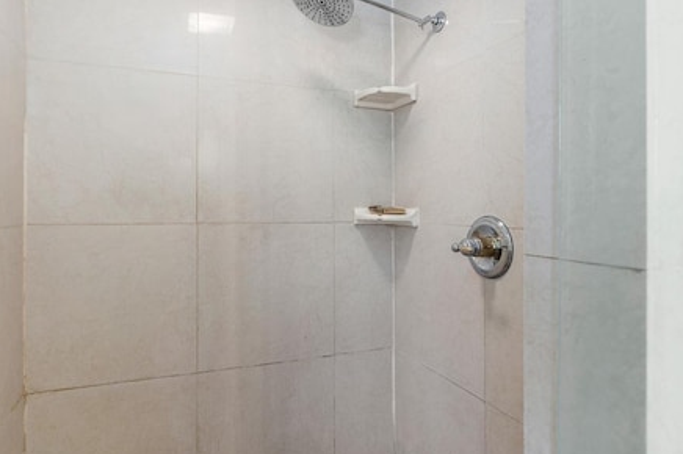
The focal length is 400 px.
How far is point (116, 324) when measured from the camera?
3.39ft

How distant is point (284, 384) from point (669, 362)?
1058 mm

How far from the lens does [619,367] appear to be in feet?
1.16

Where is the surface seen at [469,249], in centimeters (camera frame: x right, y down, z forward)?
(28, 5, 94)

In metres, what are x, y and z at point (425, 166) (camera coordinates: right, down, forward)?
(0.25, -0.18, 1.22)

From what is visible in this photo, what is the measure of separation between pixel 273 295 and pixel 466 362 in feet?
1.84

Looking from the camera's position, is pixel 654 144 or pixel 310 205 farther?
pixel 310 205

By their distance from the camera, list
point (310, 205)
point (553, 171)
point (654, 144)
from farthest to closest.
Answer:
point (310, 205), point (553, 171), point (654, 144)

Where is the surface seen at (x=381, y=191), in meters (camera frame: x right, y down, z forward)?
(0.13, -0.12, 1.35)

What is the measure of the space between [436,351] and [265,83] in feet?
3.06

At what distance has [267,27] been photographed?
1167 mm

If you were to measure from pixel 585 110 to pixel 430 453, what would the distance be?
45.6 inches

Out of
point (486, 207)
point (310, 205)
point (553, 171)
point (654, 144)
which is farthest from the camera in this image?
point (310, 205)

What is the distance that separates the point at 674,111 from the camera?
0.33 metres

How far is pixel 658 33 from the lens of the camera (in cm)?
33

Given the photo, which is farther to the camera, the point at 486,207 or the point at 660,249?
the point at 486,207

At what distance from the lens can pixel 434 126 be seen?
1.17m

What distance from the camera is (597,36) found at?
35 centimetres

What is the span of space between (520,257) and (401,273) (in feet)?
1.55

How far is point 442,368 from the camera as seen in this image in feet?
3.84

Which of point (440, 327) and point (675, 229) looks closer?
point (675, 229)

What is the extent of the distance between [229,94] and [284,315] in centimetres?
68

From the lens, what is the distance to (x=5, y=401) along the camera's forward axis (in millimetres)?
824
